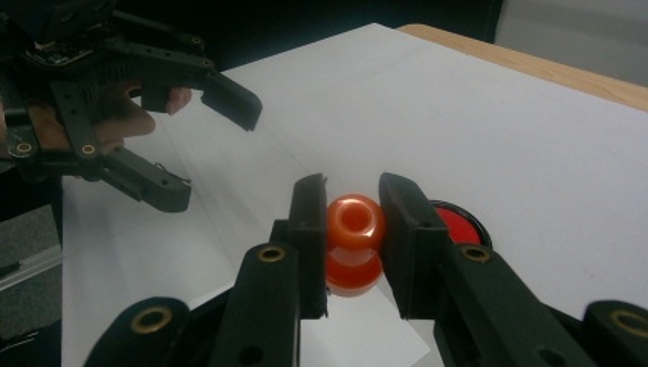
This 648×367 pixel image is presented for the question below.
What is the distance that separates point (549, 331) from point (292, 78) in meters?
0.430

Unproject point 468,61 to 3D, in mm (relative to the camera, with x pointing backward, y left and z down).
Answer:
(-430, -188, -157)

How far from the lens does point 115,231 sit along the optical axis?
26.6 cm

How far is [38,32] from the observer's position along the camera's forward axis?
0.148 metres

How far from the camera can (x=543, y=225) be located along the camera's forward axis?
0.753 ft

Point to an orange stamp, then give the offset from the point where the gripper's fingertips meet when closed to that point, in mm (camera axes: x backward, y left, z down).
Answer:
[353, 230], offset (21, 0, 6)

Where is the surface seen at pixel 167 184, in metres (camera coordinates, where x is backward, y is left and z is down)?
(-0.155, 0.073, 0.001)

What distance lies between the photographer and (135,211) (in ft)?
0.923

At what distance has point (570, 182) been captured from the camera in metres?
0.257

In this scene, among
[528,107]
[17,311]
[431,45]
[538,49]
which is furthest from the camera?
[538,49]

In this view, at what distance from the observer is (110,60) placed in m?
0.183

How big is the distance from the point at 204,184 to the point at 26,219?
1.455m

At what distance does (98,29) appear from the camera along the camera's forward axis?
7.04 inches

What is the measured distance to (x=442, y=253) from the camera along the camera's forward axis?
0.243 feet

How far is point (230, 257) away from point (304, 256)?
17.6 cm

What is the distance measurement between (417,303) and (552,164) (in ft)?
0.864

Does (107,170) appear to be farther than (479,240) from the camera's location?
No

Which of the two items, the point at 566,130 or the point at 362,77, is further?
the point at 362,77
